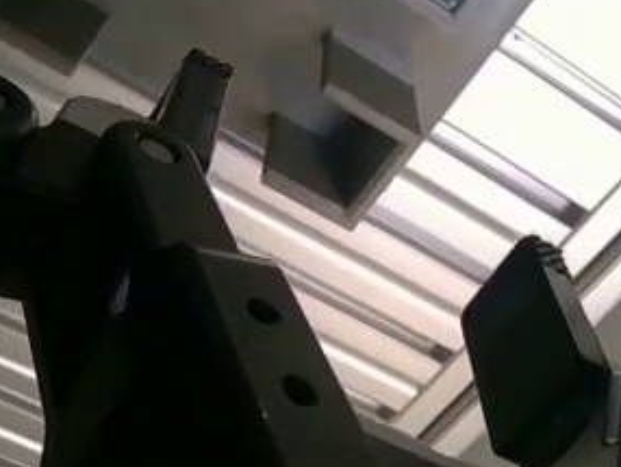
Input: What's the camera's distance to point (611, 240)? (Unit: cm) Answer in a sentence.
Output: From where the picture was taken, point (611, 240) is about 32.0 centimeters away.
Input: How far away from the viewer does point (331, 229) sit? (Unit: cm) Answer in a sentence.
Output: The scene depth at point (331, 229) is 31.7 centimeters.
Input: Which one is less deep in the scene, point (420, 192) or point (530, 261)? Answer in a sentence.
Output: Looking at point (420, 192) and point (530, 261), the camera sits closer to point (530, 261).
